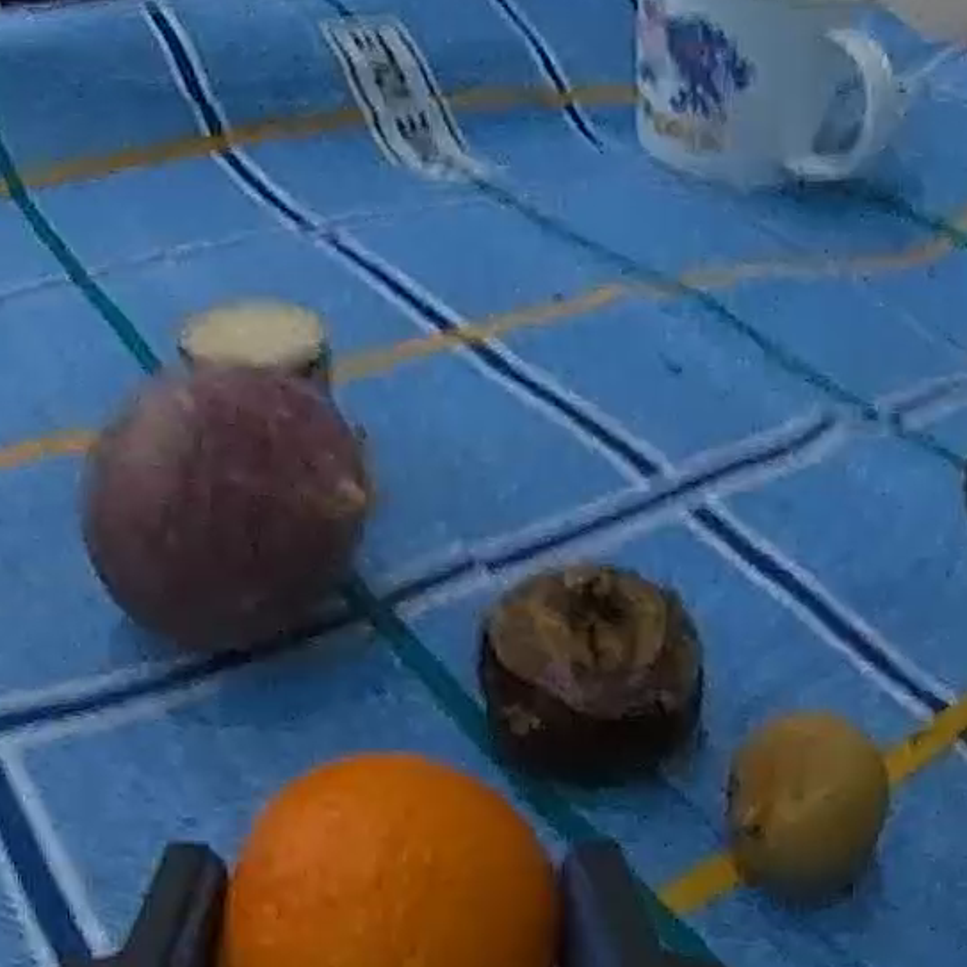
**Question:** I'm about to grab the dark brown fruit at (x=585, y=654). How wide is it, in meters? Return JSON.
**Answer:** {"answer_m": 0.036}

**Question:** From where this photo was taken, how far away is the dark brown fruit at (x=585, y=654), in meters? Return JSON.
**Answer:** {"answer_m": 0.170}

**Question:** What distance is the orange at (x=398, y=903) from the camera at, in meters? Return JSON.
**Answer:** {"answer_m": 0.099}

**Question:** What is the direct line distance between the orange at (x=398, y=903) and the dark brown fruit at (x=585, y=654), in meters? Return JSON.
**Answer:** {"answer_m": 0.080}

